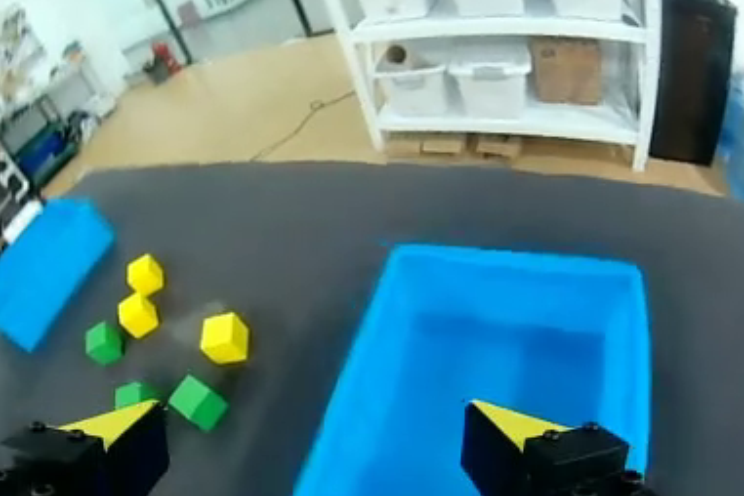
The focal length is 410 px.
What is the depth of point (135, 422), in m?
0.085
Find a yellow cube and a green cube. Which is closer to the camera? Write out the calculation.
Yellow cube: at (227, 336), depth ≈ 32.9 cm
Green cube: at (196, 403), depth ≈ 29.5 cm
Comparison: 29.5 < 32.9
Closer to the camera: green cube
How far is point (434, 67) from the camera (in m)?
1.343
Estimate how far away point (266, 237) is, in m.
0.443
